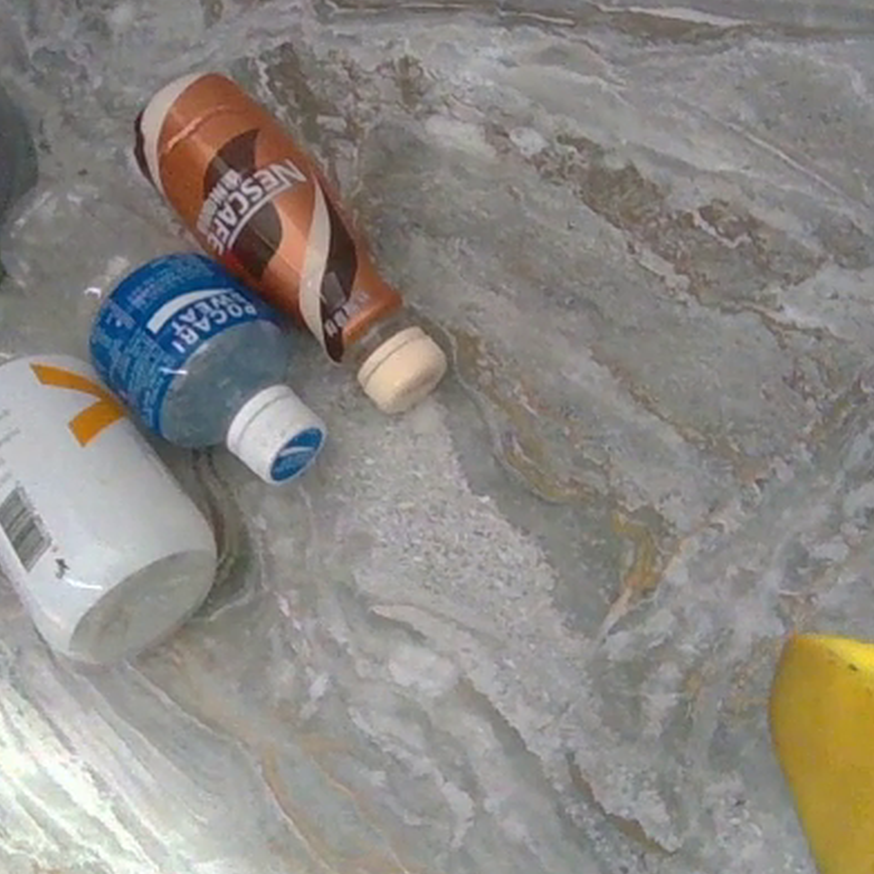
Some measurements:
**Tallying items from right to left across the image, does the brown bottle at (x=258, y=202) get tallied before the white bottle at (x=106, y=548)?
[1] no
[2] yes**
2

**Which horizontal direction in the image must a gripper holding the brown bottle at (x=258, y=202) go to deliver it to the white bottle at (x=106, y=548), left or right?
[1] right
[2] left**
2

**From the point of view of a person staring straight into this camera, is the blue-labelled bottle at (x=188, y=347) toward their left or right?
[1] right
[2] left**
1

